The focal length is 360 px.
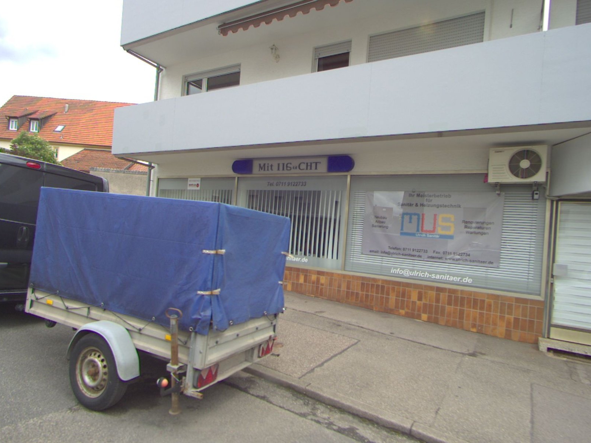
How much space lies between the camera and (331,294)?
748cm

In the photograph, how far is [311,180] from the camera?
7925mm

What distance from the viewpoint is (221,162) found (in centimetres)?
934

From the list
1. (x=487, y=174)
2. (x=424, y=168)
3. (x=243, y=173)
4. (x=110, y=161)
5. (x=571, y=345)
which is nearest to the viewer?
(x=571, y=345)

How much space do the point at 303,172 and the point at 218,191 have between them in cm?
283

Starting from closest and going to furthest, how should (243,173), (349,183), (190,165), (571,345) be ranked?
(571,345)
(349,183)
(243,173)
(190,165)

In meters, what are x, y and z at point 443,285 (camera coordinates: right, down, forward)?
(2.61, 1.09, 6.37)

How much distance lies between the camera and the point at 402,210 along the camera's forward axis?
6.89 m

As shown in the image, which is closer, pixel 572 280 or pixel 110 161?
pixel 572 280

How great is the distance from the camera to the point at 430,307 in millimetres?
6473

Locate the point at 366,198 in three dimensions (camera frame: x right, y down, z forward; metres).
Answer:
(1.41, -0.44, 7.25)

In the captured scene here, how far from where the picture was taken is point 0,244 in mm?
4053

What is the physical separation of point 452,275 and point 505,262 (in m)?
0.85

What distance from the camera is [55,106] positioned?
4506cm

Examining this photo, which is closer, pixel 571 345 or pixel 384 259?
pixel 571 345

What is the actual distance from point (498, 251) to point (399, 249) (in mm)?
1618

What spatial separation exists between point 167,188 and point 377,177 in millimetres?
6328

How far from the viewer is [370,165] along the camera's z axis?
723cm

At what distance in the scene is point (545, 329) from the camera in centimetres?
557

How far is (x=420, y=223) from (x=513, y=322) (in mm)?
2144

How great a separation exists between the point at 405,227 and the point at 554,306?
8.55ft

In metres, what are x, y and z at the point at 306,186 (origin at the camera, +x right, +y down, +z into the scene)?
(0.24, -0.72, 7.93)
